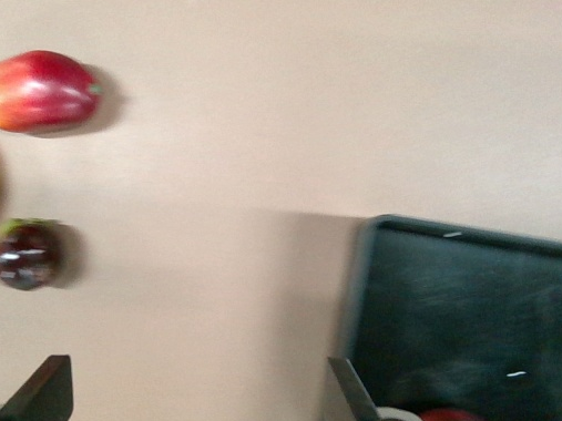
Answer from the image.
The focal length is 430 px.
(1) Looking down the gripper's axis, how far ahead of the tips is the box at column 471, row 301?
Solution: Roughly 19.0 centimeters.
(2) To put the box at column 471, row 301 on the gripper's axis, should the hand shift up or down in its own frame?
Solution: You'd move down.
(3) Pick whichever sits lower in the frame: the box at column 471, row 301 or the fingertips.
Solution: The fingertips are lower in the frame.
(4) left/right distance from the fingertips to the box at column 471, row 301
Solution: Maybe 21.5 centimeters to the right.
